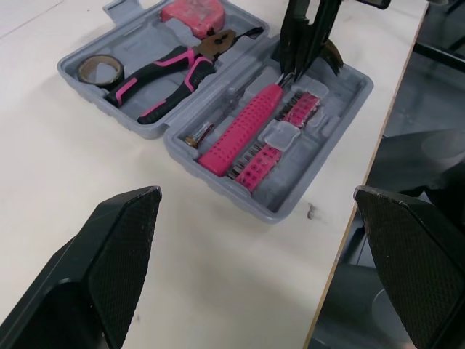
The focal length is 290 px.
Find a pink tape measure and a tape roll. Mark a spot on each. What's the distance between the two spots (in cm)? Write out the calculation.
Pink tape measure: pixel (190, 13), depth ≈ 31.8 cm
Tape roll: pixel (100, 69), depth ≈ 27.3 cm
Gap across the image ≈ 11.2 cm
Depth gap = 31.8 − 27.3 = 4.5 cm
Distance = √(gap across the image² + depth gap²) = √(11.2² + 4.5²) = 12.1 cm
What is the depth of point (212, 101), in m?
0.26
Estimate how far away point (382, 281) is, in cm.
8.5
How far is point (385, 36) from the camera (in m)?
0.38
